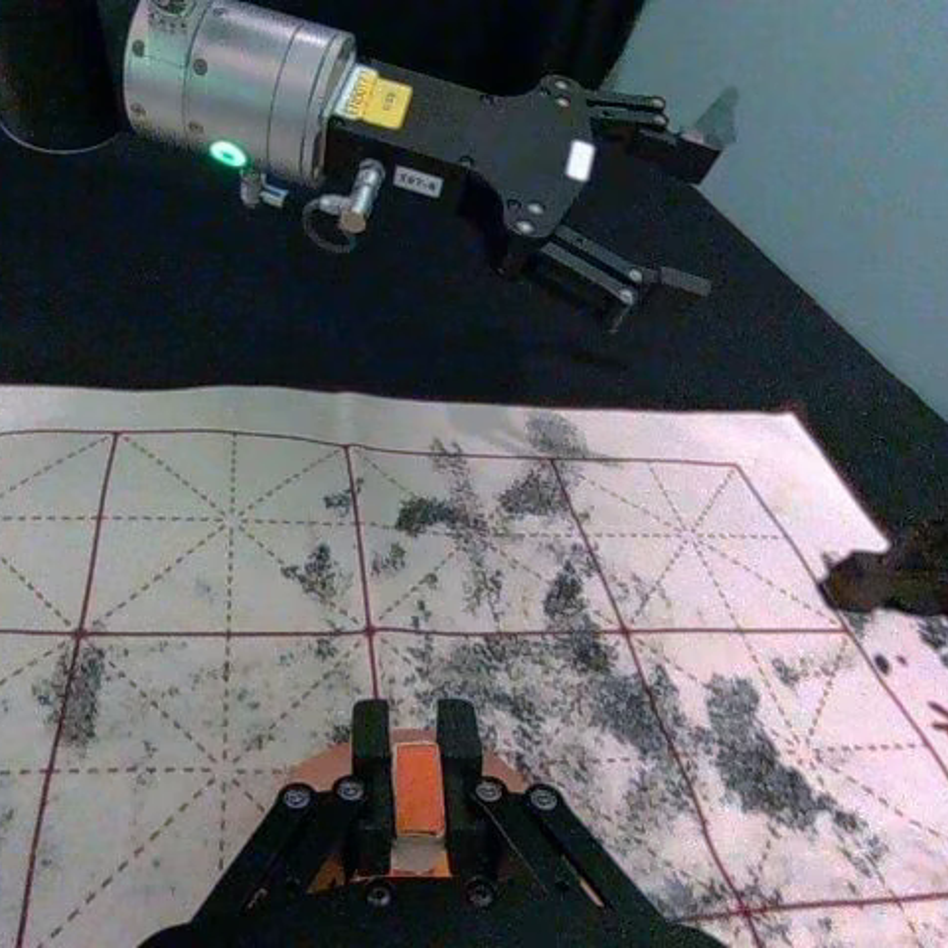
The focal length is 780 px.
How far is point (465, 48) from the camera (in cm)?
82.0
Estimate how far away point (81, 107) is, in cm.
29.8
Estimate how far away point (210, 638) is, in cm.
26.6
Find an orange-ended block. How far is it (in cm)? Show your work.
Position in the image: (417, 769)
Endpoints: (416, 742), (421, 833)
Span in the image = √((421 - 416)² + (833 - 742)²) = 91 px
Real span ≈ 1.6 cm
Depth = focal length × real span / span in the image = 780 × 1.6 / 91 = 13.7 cm
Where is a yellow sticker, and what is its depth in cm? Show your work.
Position in the image: (374, 99)
Endpoints: (347, 89), (407, 109)
Span in the image = √((407 - 347)² + (109 - 89)²) = 63 px
Real span ≈ 2.3 cm
Depth = focal length × real span / span in the image = 780 × 2.3 / 63 = 28.5 cm
